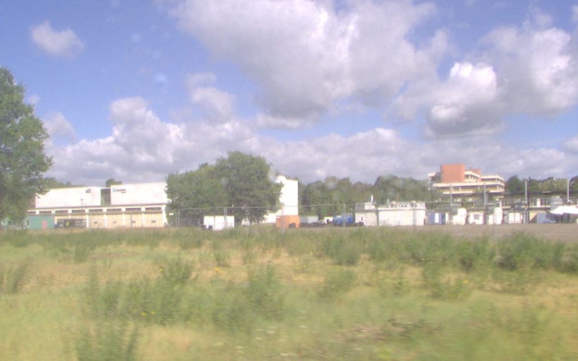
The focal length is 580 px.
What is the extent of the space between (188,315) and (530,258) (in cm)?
885

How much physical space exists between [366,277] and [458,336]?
6901mm

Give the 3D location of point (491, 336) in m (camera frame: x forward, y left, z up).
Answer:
(6.39, -2.17, -1.63)

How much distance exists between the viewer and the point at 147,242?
30.7 m

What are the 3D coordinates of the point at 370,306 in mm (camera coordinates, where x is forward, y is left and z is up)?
(8508, -1168, -1782)

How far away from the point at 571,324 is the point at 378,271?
7.12 metres

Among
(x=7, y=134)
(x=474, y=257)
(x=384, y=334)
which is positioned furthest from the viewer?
(x=7, y=134)

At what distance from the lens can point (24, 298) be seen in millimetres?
9854

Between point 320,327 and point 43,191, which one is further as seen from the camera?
point 43,191

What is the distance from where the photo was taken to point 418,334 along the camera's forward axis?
7065 millimetres

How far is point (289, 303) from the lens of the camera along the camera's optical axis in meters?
8.86

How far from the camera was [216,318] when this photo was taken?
7509 mm

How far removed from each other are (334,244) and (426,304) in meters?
8.08

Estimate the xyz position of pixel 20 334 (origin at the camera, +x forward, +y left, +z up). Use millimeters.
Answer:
(6597, 3259, -1795)

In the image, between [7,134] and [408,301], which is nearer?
[408,301]

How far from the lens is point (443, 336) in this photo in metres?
7.06

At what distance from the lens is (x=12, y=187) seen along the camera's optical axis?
34454 millimetres

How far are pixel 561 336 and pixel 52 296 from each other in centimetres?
827

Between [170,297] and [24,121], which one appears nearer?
[170,297]

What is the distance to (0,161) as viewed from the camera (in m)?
41.2

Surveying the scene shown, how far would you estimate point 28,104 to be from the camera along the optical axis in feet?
132

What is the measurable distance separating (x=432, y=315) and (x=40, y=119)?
3592 cm

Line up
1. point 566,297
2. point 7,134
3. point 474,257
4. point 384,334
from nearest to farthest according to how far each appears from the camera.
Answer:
point 384,334, point 566,297, point 474,257, point 7,134
